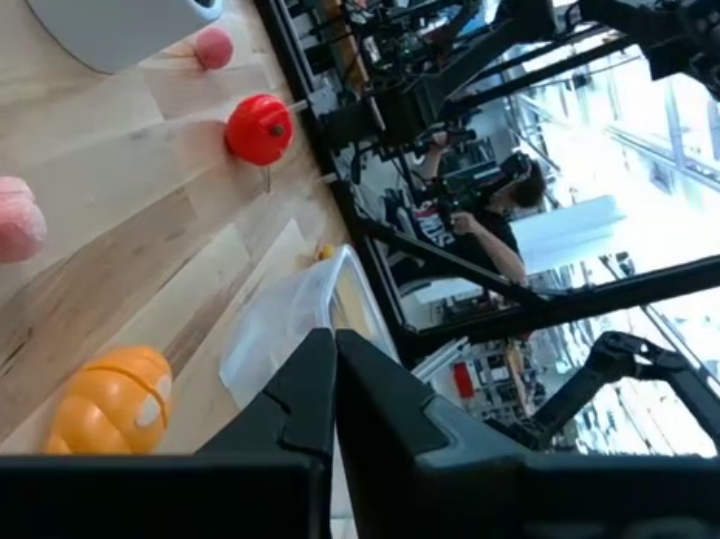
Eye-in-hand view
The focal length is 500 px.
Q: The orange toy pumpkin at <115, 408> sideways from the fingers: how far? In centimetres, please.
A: 8.2 centimetres left.
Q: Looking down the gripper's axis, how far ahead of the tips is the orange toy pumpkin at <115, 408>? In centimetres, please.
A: About 7.0 centimetres, forward only.
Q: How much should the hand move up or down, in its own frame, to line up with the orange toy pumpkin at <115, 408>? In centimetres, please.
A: You'd move 6.4 centimetres down.
